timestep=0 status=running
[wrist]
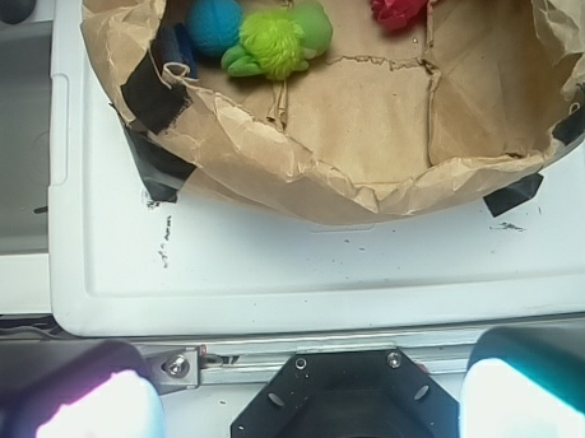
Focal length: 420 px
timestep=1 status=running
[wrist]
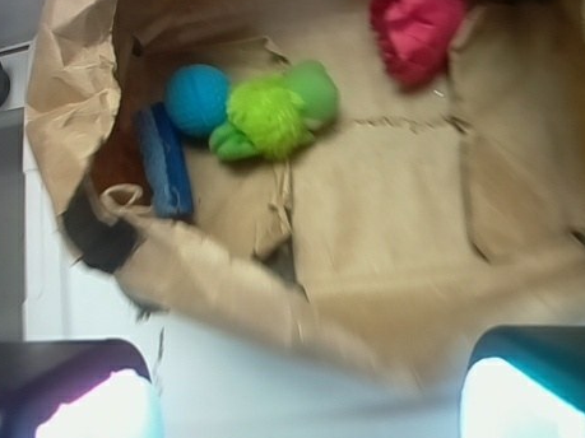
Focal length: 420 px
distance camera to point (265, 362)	9.3 inches
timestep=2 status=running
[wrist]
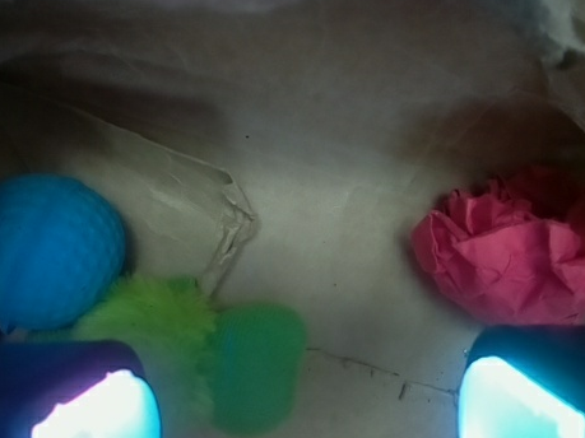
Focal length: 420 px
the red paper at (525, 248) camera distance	4.0 inches
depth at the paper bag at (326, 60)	4.5 inches
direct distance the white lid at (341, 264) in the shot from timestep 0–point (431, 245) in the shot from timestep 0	2.5 inches
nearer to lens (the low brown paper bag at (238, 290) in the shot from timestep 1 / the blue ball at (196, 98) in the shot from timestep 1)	the low brown paper bag
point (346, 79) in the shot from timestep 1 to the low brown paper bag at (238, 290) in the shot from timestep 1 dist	7.1 inches
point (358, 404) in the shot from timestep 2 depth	5.8 inches
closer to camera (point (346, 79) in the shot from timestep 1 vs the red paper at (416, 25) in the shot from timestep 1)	the red paper at (416, 25) in the shot from timestep 1
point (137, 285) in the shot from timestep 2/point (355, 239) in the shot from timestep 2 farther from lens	point (355, 239) in the shot from timestep 2
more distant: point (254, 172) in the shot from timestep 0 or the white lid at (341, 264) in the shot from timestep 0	the white lid at (341, 264) in the shot from timestep 0
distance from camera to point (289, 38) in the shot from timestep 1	10.4 inches
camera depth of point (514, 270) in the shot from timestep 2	4.1 inches
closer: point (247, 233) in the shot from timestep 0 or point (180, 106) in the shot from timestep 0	point (180, 106) in the shot from timestep 0
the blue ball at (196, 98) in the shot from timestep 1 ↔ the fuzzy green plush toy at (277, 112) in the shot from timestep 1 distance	1.8 inches
